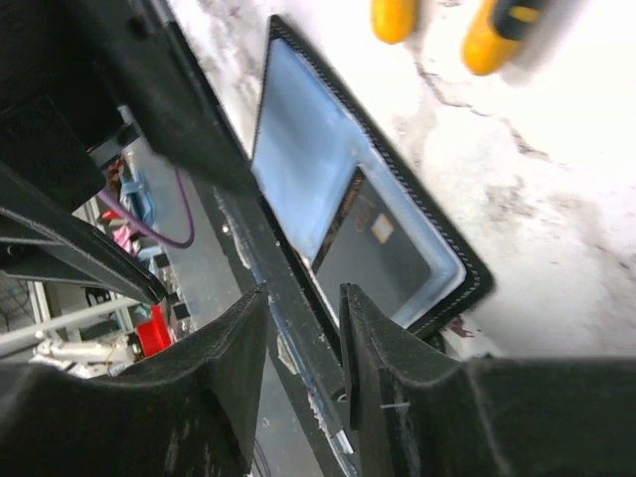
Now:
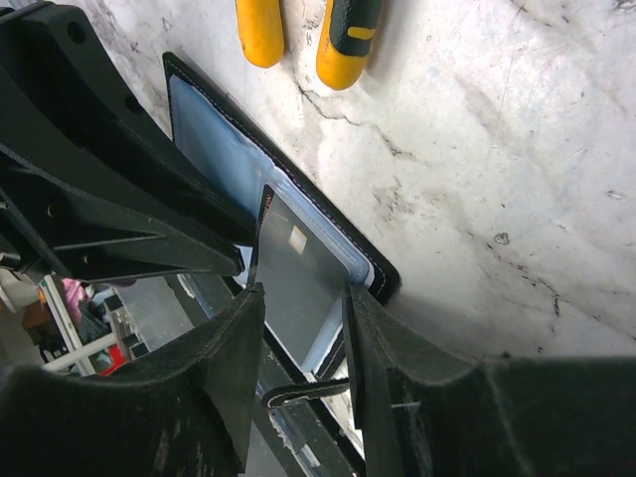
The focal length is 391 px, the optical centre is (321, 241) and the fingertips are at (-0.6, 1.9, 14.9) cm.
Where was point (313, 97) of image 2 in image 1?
[435, 81]
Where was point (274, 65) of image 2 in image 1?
[401, 41]
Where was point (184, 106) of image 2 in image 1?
[282, 73]
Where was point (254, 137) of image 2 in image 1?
[358, 114]
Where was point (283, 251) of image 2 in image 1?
[363, 238]
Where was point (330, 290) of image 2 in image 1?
[404, 286]
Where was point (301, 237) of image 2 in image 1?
[386, 226]
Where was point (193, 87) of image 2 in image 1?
[297, 54]
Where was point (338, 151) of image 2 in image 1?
[452, 141]
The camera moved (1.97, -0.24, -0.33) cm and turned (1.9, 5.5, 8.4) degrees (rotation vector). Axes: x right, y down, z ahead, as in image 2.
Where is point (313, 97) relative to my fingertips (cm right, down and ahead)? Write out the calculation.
Match in image 1: (435, 81)
Lens distortion: small
With the camera's turn undone = (435, 81) rotated by (-1.9, -5.5, -8.4) degrees = (372, 87)
Disparity in x = 372 - 313 = 59 px
Pixels from centre = 372 - 321 = 51 px
Depth = (focal length * move right - pixels from centre * move ahead) / disparity = (391 * 1.97 - 51 * (-0.33)) / 59 = (770.27 - (-16.83)) / 59 = 787.1 / 59 = 13.3 cm
Right of the camera = (x - centre x) * depth / focal length = (313 - 321) * 13.3 / 391 = -0.3 cm
Down from the camera = (y - centre y) * depth / focal length = (97 - 241) * 13.3 / 391 = -4.9 cm
From the fingertips = (right, down, depth) - fingertips = (-0.3, -4.9, 13.3) - (-0.6, 1.9, 14.9) = (0.3, -6.8, -1.6) cm
Between the fingers? no
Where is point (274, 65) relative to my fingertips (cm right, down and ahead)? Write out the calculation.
Match in image 1: (401, 41)
Lens distortion: small
With the camera's turn undone = (401, 41) rotated by (-1.9, -5.5, -8.4) degrees = (334, 53)
Disparity in x = 334 - 274 = 60 px
Pixels from centre = 334 - 321 = 13 px
Depth = (focal length * move right - pixels from centre * move ahead) / disparity = (391 * 1.97 - 13 * (-0.33)) / 60 = (770.27 - (-4.29)) / 60 = 774.56 / 60 = 12.9 cm
Right of the camera = (x - centre x) * depth / focal length = (274 - 321) * 12.9 / 391 = -1.6 cm
Down from the camera = (y - centre y) * depth / focal length = (65 - 241) * 12.9 / 391 = -5.8 cm
From the fingertips = (right, down, depth) - fingertips = (-1.6, -5.8, 12.9) - (-0.6, 1.9, 14.9) = (-1.0, -7.7, -2.0) cm
Between the fingers? no
